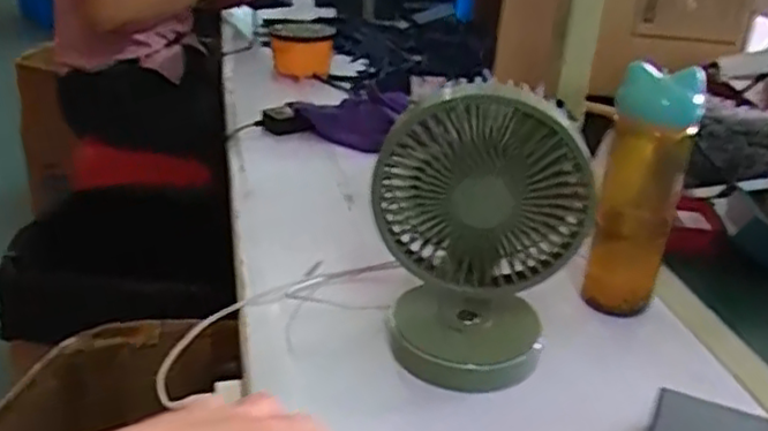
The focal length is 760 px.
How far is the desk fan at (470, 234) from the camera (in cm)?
60.5
